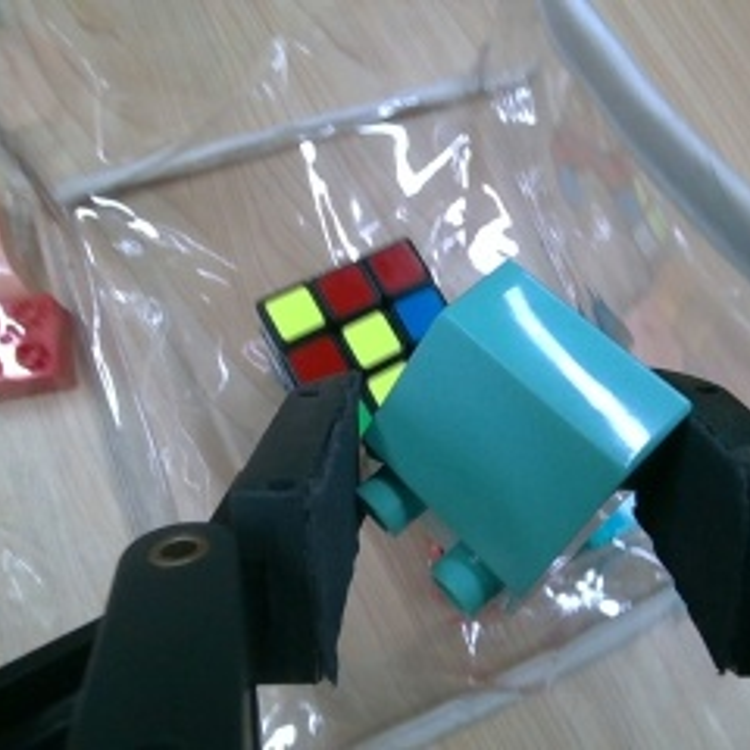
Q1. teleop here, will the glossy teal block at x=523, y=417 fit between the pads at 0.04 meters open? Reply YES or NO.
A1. YES

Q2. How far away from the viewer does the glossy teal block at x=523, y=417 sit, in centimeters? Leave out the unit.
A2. 8.3

